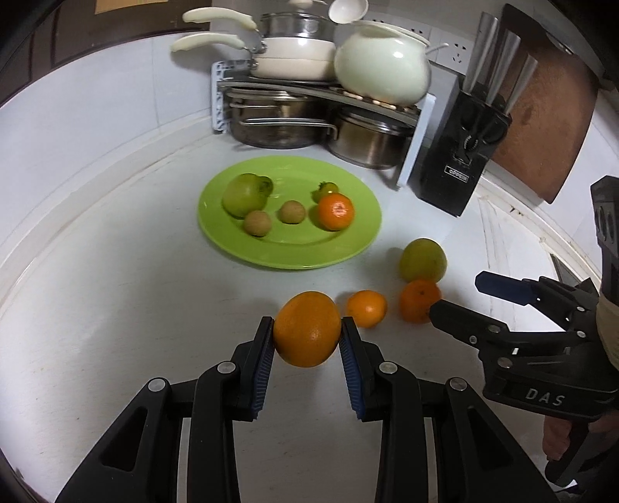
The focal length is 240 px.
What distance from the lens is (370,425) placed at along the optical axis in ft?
0.473

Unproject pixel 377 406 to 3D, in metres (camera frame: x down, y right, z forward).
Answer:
(0.044, 0.022, 0.061)

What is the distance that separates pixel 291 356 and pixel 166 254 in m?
0.197

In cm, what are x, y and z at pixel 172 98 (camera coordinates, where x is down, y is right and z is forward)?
(-30.7, -25.1, 31.2)

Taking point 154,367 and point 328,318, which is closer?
point 328,318

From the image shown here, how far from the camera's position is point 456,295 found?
234mm

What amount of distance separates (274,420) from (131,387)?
0.393ft

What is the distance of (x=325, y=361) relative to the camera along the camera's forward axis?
176 millimetres

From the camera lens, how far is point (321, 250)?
9.21 inches

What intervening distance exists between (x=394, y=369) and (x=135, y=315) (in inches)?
8.47

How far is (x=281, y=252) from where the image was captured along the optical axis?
223mm

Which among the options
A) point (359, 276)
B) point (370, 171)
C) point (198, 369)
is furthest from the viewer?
point (370, 171)

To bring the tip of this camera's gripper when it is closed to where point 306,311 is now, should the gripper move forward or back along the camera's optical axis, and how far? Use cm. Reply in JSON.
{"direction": "back", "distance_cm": 2.7}

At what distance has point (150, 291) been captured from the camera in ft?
0.634

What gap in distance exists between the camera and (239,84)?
12.85 inches

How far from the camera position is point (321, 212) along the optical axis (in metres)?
0.249

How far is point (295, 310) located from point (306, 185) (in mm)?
256

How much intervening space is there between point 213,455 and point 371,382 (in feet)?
0.175

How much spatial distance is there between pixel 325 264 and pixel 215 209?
0.142 m

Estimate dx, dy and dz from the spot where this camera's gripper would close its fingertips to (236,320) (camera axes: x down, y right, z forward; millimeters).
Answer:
(14, -58, 59)

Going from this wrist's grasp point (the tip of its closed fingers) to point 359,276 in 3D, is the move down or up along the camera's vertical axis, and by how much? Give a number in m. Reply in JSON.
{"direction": "up", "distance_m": 0.021}

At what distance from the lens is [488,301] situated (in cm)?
23.3

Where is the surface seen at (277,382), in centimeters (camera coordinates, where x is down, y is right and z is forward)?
(9.0, -2.2, 16.1)

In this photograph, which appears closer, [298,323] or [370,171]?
[298,323]

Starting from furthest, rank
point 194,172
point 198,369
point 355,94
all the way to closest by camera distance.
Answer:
point 194,172
point 355,94
point 198,369

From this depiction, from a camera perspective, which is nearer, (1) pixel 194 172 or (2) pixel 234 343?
(2) pixel 234 343

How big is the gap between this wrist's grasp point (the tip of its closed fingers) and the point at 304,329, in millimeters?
33
